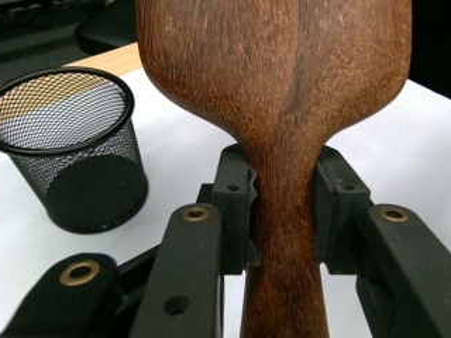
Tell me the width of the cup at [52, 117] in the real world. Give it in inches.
3.4 in
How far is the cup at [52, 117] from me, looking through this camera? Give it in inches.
8.9 in
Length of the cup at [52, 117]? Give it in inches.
5.0 in
